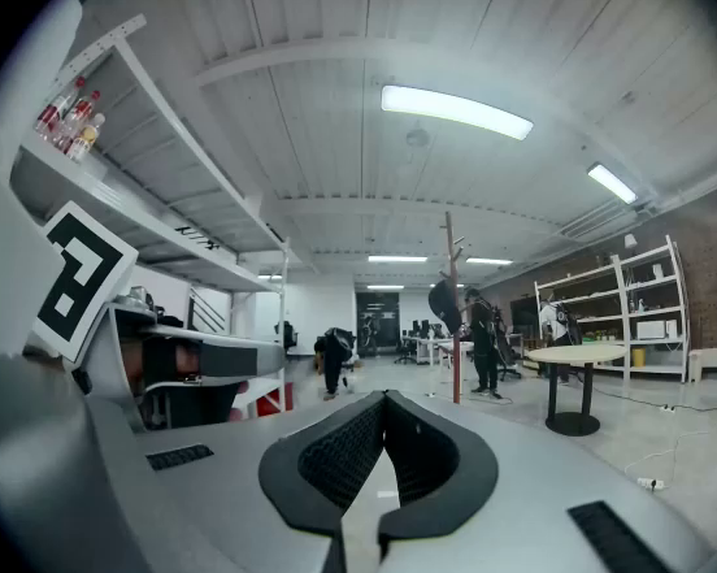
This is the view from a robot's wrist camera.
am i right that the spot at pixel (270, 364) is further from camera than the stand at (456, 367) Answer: No
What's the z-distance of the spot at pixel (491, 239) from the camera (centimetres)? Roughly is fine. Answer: 334cm
